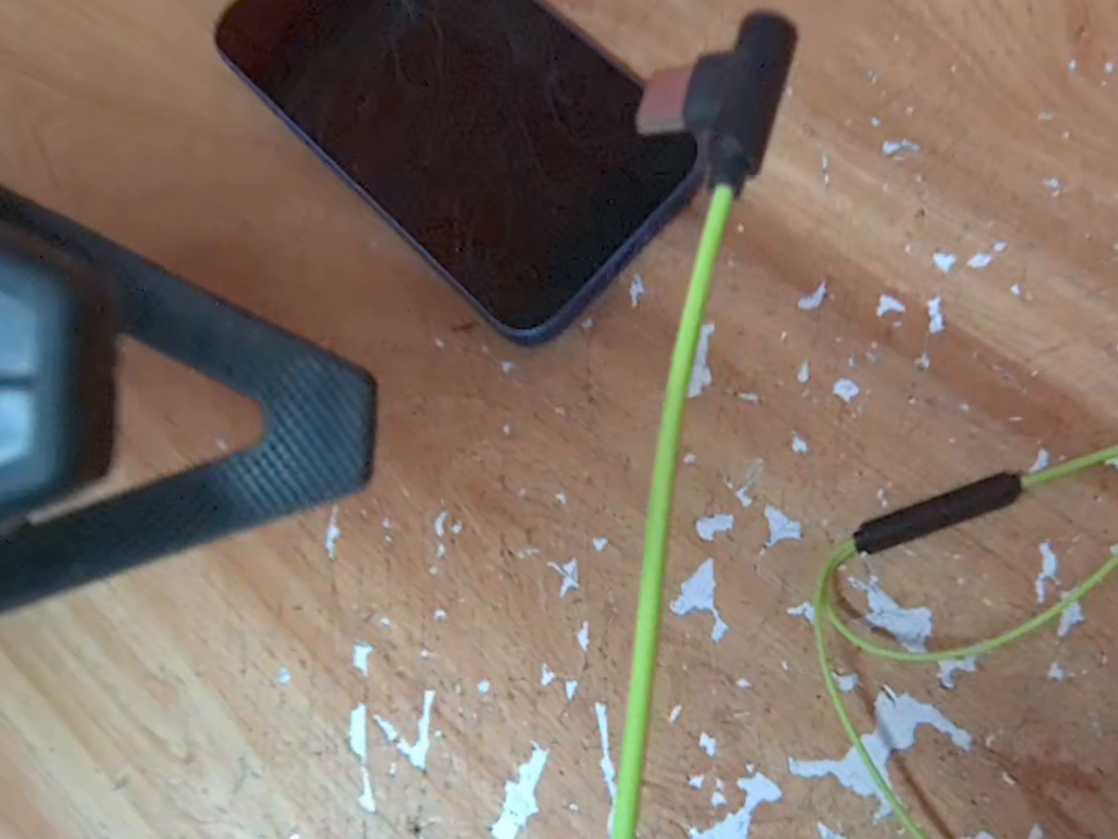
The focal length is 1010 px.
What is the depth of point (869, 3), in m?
0.274
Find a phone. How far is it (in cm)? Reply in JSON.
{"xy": [438, 83], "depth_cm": 28.4}
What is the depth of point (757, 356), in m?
0.249
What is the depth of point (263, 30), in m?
0.304
